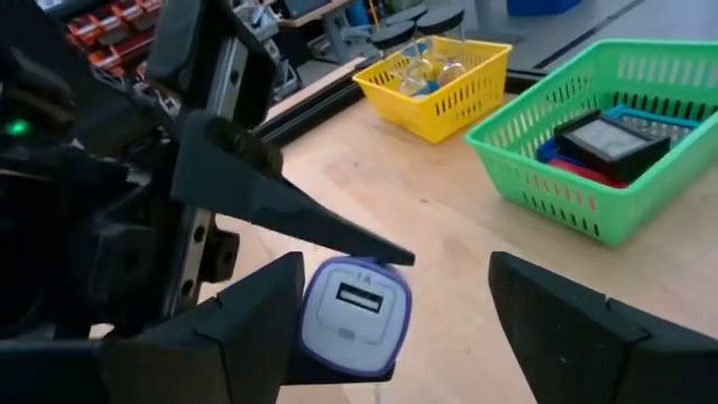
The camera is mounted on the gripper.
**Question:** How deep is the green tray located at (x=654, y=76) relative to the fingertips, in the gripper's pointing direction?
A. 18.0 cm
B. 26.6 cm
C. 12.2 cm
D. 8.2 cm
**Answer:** A. 18.0 cm

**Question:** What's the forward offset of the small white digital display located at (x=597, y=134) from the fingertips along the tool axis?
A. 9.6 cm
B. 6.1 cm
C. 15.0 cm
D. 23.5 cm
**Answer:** C. 15.0 cm

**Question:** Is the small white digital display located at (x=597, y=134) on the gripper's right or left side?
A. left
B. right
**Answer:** B. right

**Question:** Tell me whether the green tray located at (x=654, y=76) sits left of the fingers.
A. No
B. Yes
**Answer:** A. No

